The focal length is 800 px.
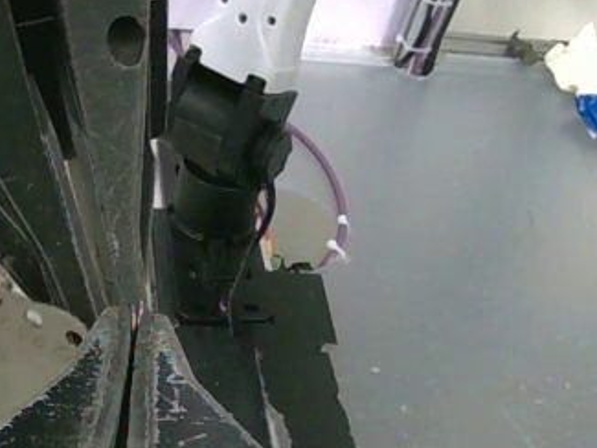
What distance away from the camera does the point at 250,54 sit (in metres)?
0.492

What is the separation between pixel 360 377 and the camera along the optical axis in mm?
549

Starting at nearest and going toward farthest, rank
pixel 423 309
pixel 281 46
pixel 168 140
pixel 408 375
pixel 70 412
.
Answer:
1. pixel 70 412
2. pixel 281 46
3. pixel 168 140
4. pixel 408 375
5. pixel 423 309

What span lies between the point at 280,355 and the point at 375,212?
0.187 m

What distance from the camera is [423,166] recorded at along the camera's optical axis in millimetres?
746

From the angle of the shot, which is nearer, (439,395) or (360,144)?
(439,395)

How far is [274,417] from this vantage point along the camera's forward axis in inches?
19.93

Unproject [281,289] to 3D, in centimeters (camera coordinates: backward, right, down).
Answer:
(-58.9, -1.4, 4.8)

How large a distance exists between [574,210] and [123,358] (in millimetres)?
693

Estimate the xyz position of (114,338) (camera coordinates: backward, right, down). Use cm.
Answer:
(-12.1, -2.9, 1.8)

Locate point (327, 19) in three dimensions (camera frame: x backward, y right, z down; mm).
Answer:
(-847, 28, -214)

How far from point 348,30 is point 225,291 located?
0.405 metres

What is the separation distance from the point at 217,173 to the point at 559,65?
54.0 cm

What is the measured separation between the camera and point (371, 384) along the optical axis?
54.8 cm

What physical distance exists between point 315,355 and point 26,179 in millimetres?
419

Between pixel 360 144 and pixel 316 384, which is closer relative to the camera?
pixel 316 384

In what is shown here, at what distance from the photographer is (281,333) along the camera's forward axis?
1.831ft

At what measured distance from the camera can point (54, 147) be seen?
0.498 feet

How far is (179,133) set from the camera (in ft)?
1.688

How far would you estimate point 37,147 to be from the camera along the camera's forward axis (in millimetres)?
148

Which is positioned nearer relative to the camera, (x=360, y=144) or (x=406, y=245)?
(x=406, y=245)

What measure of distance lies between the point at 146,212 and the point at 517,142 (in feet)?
2.282

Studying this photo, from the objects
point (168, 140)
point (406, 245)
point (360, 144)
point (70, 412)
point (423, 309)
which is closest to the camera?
point (70, 412)
